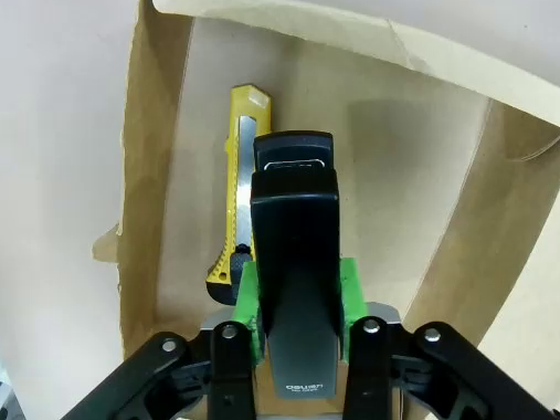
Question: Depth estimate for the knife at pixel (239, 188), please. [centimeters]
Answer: It's 23.6 cm away.

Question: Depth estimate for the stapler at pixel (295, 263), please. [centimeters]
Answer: It's 12.0 cm away.

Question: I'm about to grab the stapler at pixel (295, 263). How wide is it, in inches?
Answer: About 1.0 in, judging by the image.

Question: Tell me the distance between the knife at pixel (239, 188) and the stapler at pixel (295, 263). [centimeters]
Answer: That's roughly 12.1 cm.

